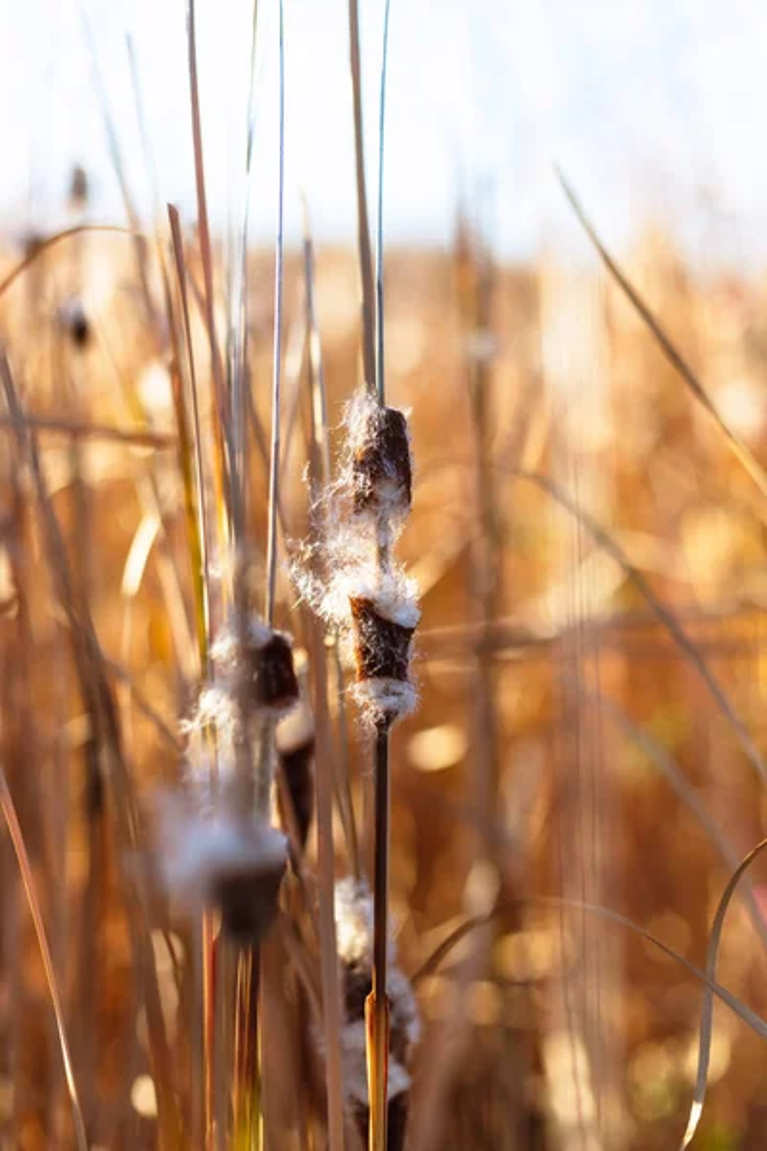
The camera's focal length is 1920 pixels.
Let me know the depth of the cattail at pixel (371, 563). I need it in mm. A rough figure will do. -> 834
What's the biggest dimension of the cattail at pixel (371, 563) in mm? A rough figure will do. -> 142
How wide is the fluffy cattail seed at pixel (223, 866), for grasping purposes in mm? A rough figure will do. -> 44
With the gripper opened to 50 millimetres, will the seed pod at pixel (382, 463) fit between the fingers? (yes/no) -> yes
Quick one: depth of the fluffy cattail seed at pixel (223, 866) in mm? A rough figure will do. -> 725
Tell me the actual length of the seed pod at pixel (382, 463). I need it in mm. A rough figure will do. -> 45
